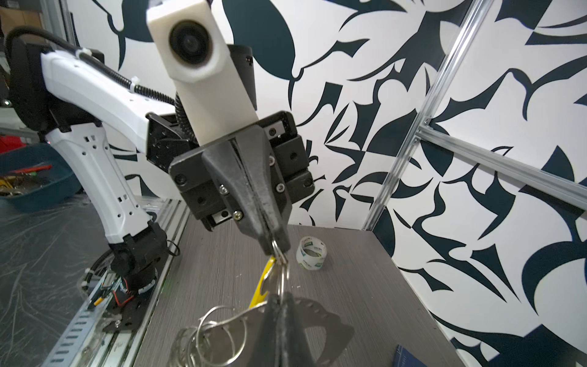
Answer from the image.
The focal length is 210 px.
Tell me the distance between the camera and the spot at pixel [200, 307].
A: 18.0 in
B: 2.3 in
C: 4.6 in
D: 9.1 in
A
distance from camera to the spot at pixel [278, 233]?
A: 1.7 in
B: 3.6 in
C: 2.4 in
B
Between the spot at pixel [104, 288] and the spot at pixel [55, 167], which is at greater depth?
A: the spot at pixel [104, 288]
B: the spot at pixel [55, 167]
B
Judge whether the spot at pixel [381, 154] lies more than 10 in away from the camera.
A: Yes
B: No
A
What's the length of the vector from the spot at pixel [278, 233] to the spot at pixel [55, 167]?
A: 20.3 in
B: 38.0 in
B
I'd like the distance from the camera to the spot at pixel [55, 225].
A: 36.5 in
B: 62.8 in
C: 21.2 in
C
